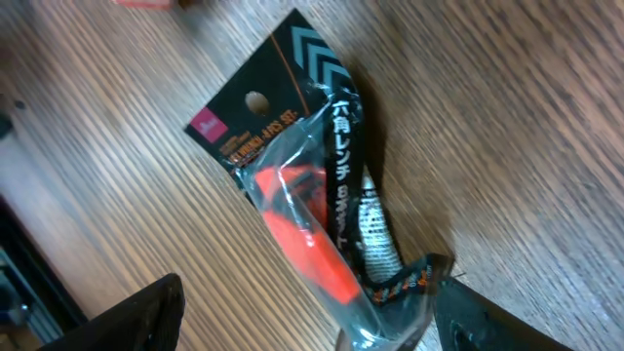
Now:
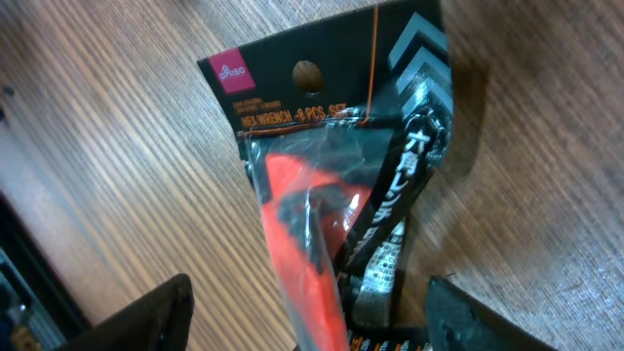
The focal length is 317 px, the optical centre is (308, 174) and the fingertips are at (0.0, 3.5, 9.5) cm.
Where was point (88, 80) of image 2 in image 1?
[101, 99]
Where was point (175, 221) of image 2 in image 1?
[178, 225]
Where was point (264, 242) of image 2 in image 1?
[260, 240]
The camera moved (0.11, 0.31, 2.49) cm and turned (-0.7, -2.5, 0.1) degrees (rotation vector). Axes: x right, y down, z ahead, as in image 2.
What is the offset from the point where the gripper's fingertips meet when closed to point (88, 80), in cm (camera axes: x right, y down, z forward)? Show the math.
Match in image 1: (101, 99)
Lens distortion: small
Corrected for the turn = (101, 99) rotated by (0.7, 2.5, -0.1) degrees = (120, 97)
Disparity in x = 120 - 88 = 32 px
Pixels from centre = 120 - 308 = -188 px
Depth = (focal length * move right - pixels from centre * move ahead) / disparity = (317 * 0.11 - (-188) * 2.49) / 32 = (34.87 - (-468.12)) / 32 = 502.99 / 32 = 15.7 cm
Right of the camera ≈ -11.1 cm
Down from the camera ≈ -4.7 cm
Offset = (right, down, depth) - fingertips = (-11.1, -4.7, 15.7) - (0.0, 3.5, 9.5) = (-11.1, -8.2, 6.2) cm
Would closing now pinch that exact spot? no
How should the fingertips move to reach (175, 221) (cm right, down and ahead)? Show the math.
Match in image 1: (178, 225)
Lens distortion: small
Corrected for the turn = (178, 225) rotated by (0.7, 2.5, -0.1) degrees = (194, 220)
Disparity in x = 194 - 175 = 19 px
Pixels from centre = 194 - 308 = -114 px
Depth = (focal length * move right - pixels from centre * move ahead) / disparity = (317 * 0.11 - (-114) * 2.49) / 19 = (34.87 - (-283.86)) / 19 = 318.73 / 19 = 16.8 cm
Right of the camera = (x - centre x) * depth / focal length = (175 - 308) * 16.8 / 317 = -7.0 cm
Down from the camera = (y - centre y) * depth / focal length = (221 - 174) * 16.8 / 317 = 2.5 cm
Offset = (right, down, depth) - fingertips = (-7.0, 2.5, 16.8) - (0.0, 3.5, 9.5) = (-7.0, -1.0, 7.3) cm
Would closing now pinch that exact spot? no
